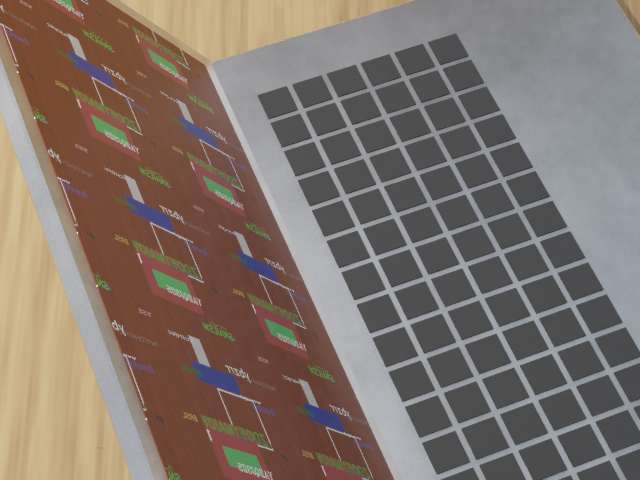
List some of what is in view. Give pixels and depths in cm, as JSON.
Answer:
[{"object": "laptop", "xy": [346, 237], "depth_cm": 73.7}]

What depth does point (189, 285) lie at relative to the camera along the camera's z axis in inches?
23.74

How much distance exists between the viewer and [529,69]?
0.79 meters

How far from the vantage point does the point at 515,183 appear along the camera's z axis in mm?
754

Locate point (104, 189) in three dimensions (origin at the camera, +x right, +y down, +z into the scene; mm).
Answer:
(-83, -19, 590)

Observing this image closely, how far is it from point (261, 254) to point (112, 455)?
0.368ft

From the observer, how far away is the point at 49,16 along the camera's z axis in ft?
2.13

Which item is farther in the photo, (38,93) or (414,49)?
(414,49)

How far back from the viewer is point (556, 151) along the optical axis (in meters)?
0.77

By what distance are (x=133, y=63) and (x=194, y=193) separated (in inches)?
2.96

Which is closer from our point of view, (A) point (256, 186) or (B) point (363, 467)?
(B) point (363, 467)

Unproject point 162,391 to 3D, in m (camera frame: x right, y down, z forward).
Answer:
(-0.054, 0.052, 0.530)

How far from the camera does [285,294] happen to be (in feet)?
2.25

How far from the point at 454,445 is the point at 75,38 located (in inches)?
9.54

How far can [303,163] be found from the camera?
0.76 metres

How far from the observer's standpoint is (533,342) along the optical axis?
0.71 metres

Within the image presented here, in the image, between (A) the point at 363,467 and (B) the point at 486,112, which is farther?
(B) the point at 486,112

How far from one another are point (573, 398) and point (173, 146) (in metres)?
0.21
